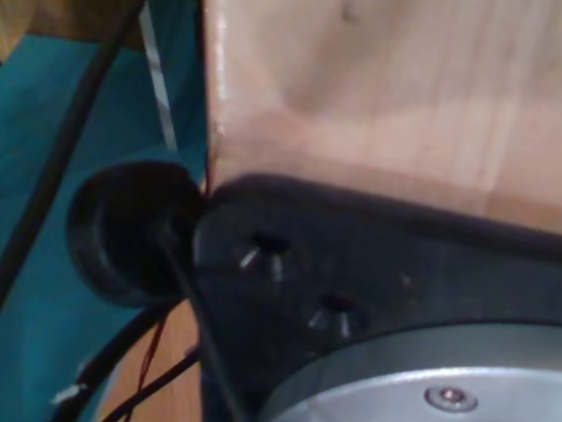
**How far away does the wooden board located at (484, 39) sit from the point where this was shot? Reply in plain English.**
Approximately 4.4 inches.

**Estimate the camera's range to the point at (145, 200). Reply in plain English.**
6.0 inches.

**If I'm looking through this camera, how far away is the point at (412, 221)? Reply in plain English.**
The camera is 5.3 inches from the point at (412, 221).

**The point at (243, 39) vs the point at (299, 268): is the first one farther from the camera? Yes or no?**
No.

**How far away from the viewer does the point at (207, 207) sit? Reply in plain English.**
It's roughly 5.7 inches from the lens.

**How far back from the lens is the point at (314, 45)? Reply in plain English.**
It's 4.7 inches away.

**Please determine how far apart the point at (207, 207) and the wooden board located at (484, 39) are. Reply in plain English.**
Somewhere around 2.1 inches.

